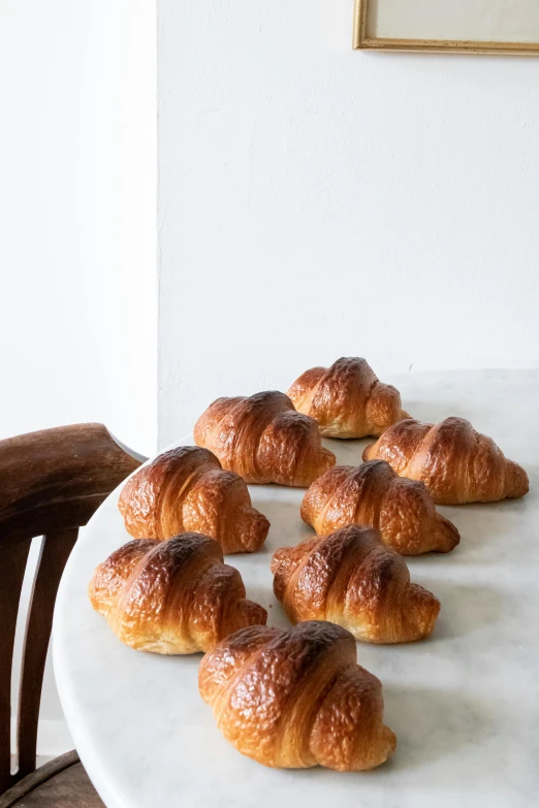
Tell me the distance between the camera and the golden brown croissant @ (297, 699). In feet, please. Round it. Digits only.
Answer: 3
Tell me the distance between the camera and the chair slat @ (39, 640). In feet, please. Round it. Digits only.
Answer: 4
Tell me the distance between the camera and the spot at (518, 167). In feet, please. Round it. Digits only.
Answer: 5
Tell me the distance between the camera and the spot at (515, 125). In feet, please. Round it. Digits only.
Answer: 5
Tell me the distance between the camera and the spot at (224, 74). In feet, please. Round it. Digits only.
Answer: 5
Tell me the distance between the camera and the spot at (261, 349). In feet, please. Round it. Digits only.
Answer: 6
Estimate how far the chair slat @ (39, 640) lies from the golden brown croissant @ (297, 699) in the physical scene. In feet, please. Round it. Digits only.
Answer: 2
